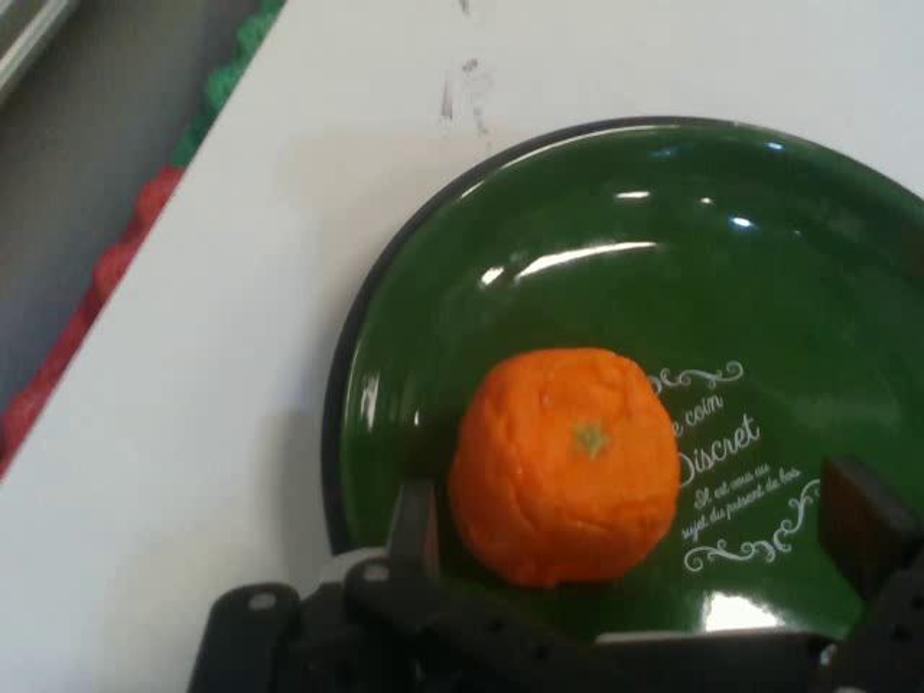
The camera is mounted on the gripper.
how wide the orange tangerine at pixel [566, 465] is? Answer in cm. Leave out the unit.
6.1
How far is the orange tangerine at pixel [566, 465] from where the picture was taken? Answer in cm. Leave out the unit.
21.6
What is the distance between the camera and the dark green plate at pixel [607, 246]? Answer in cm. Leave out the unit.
29.5
